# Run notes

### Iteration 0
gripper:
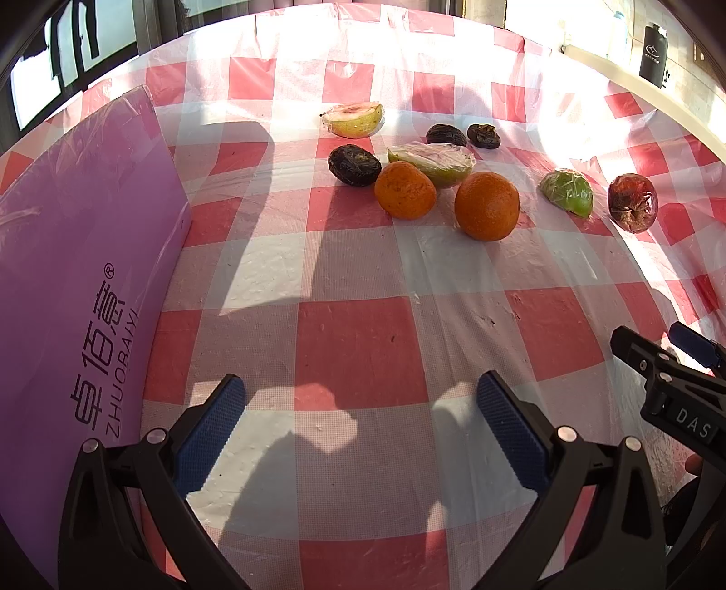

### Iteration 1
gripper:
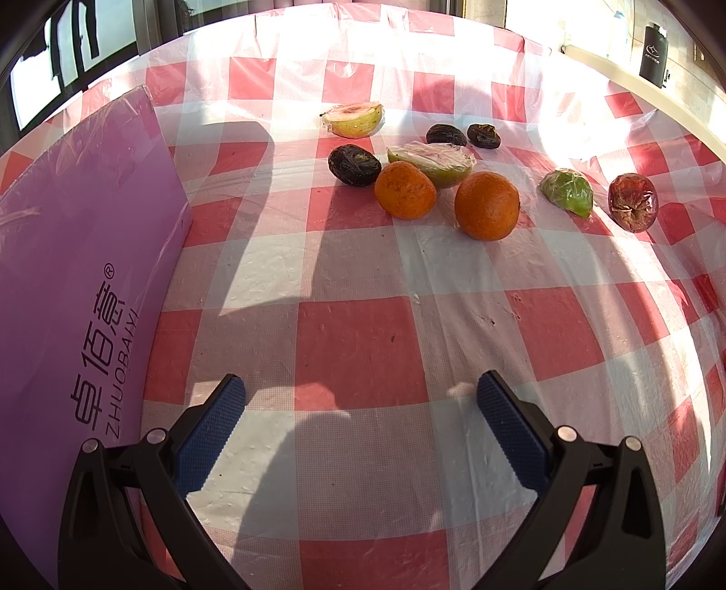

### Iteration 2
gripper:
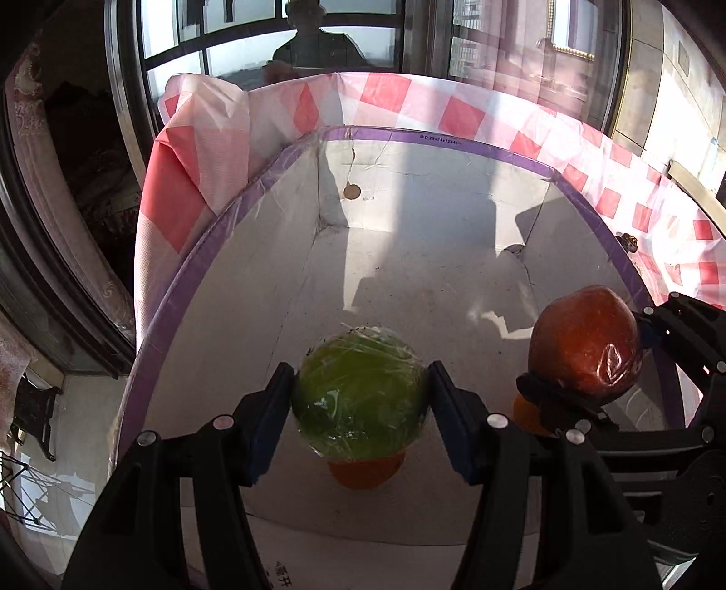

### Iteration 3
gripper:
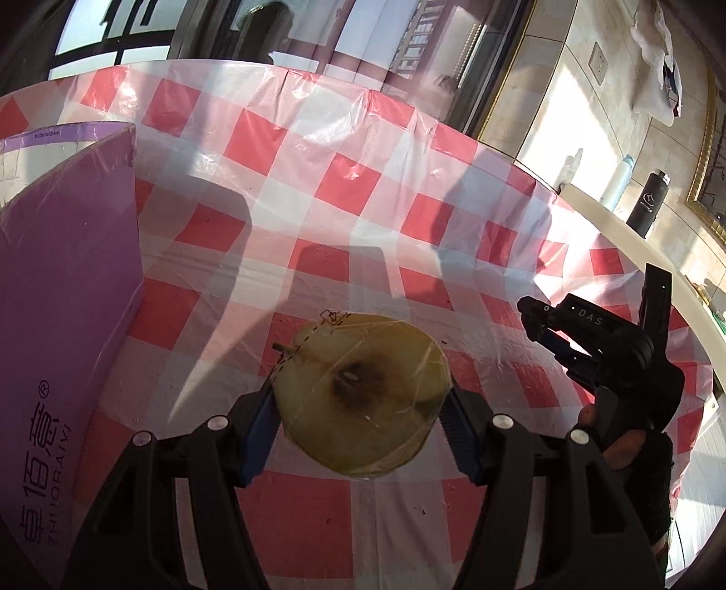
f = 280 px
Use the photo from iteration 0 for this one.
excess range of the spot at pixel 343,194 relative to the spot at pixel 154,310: 3 in.
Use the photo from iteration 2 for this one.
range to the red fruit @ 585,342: 4 in.
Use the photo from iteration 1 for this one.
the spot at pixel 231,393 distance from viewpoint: 4 in.
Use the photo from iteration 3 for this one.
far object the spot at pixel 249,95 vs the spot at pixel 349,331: The spot at pixel 249,95.
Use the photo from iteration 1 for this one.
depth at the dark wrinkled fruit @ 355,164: 7 in.
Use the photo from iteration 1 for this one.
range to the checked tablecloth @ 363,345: 5 in.
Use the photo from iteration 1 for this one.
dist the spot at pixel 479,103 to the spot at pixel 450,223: 10 in.
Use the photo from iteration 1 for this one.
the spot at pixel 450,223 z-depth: 7 in.
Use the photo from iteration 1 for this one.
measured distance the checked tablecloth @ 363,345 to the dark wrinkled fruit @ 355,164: 5 in.
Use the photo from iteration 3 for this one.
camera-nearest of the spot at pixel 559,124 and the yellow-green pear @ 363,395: The yellow-green pear @ 363,395.
